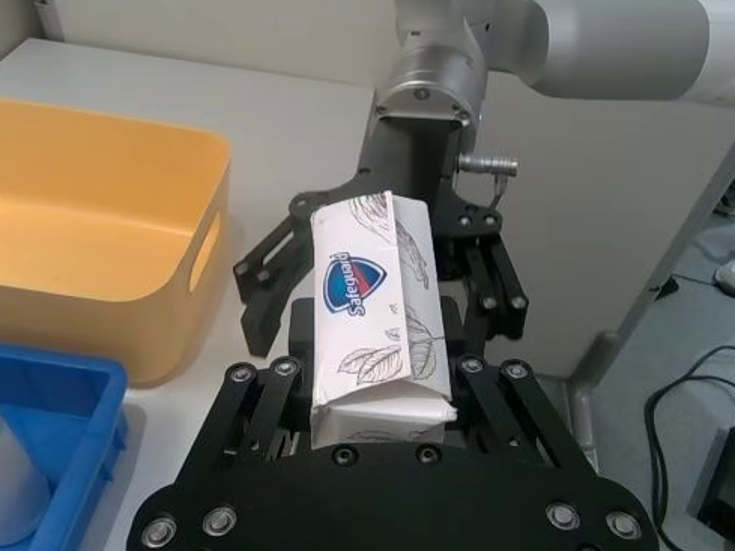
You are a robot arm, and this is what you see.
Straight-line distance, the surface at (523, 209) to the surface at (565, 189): 7.7 centimeters.
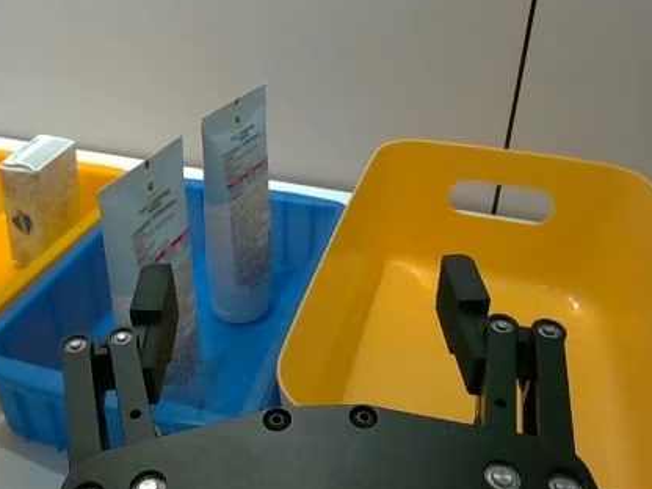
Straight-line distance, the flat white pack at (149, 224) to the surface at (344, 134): 32.9 centimeters.
